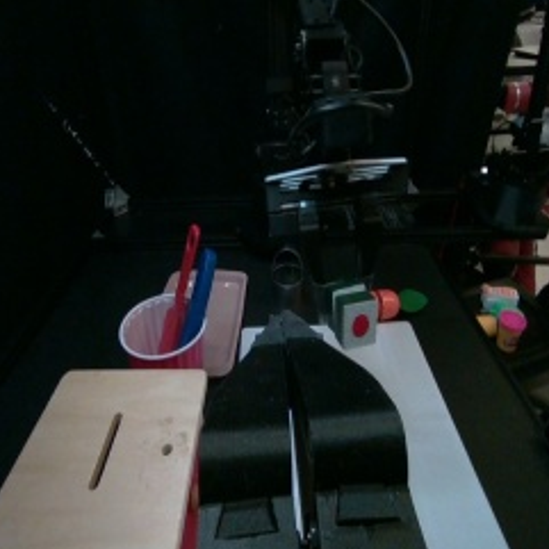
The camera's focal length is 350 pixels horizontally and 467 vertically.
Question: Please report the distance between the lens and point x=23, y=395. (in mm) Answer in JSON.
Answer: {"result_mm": 460}

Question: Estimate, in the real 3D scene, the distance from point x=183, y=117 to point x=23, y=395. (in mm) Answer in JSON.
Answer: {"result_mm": 498}

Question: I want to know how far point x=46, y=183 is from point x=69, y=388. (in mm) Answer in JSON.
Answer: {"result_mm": 386}

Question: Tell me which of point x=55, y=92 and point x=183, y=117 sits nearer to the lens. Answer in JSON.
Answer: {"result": "point x=55, y=92"}

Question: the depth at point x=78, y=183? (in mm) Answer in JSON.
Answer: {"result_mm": 679}

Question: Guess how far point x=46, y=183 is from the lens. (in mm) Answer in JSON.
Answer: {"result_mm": 590}

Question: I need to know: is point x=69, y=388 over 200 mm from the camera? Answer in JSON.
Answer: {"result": true}

